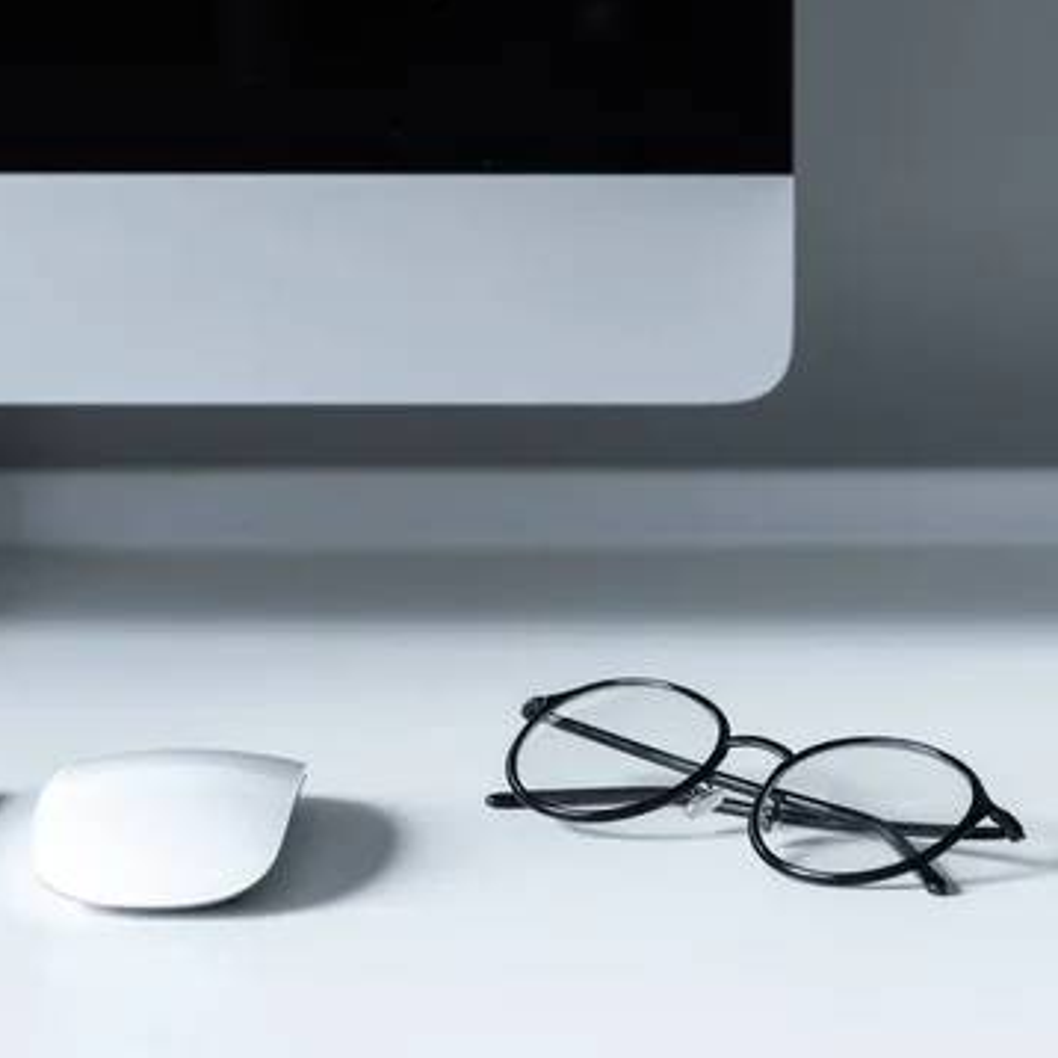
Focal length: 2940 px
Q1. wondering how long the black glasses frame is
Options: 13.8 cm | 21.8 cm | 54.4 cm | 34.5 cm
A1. 13.8 cm

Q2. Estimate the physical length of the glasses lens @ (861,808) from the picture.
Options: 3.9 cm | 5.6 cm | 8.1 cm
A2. 5.6 cm

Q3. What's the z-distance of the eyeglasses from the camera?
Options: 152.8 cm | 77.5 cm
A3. 77.5 cm

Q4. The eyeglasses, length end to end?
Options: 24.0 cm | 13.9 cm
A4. 13.9 cm

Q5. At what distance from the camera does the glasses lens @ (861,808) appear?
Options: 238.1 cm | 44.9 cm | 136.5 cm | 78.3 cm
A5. 78.3 cm

